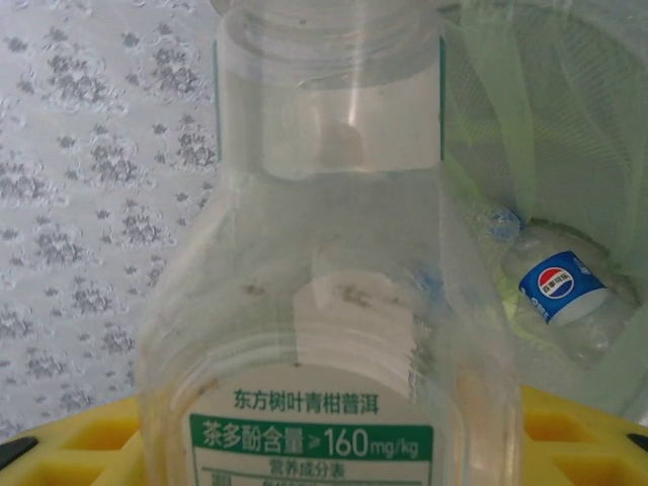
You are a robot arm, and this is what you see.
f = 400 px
Prompt: Distance from camera to the blue-labelled bottle @ (562,289): does it exceed 9 in? (Y/N)
Response: Y

Prompt: Please compute the straight-line distance between the surface at (148,223) and the blue-labelled bottle @ (562,289). Roughly is fine.
Response: approximately 17 in

Prompt: Distance between the green-and-white label @ (316,441) and the bin @ (547,122) please
Roughly is fine.
Response: approximately 10 in

Prompt: Please give distance of the surface at (529,425) from the surface at (25,38). Roughly is fine.
Response: approximately 17 in

Prompt: i need the depth for the green-and-white label @ (316,441)
Roughly is fine.
Response: approximately 2 in

Prompt: Between the surface at (25,38) and the bin @ (547,122), which is at greater depth?
Response: the surface at (25,38)

Prompt: What's the range from the camera to the surface at (148,223)? Roughly is fine.
Response: approximately 18 in

